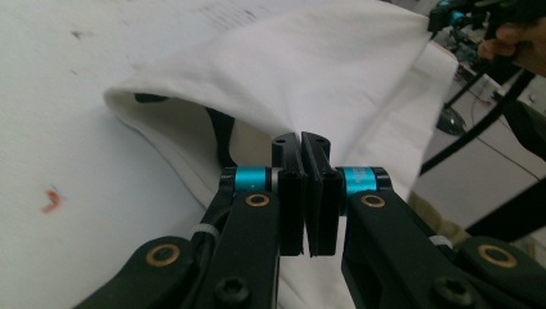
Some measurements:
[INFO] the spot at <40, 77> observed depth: 6.6 in
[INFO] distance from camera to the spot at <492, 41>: 13.3 in
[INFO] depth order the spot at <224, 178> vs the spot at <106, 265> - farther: The spot at <106, 265>
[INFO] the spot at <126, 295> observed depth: 1.9 in
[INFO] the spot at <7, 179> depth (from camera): 5.0 in
